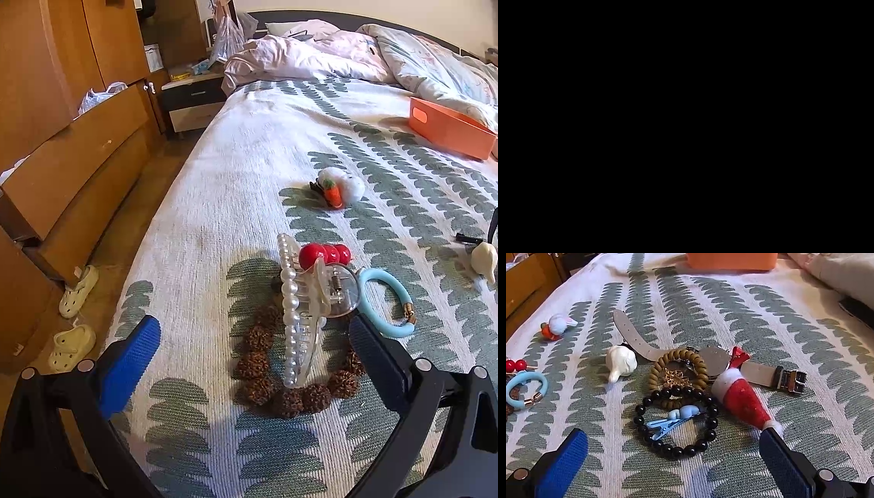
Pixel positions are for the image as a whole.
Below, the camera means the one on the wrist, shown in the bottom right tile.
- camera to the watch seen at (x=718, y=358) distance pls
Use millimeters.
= 196
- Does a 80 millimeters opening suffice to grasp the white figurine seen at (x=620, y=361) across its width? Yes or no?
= yes
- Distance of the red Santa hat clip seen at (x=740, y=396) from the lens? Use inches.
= 6.0
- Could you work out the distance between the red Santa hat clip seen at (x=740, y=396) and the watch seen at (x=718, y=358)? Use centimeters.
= 5.5
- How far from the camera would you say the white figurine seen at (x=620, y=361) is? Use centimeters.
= 20.6
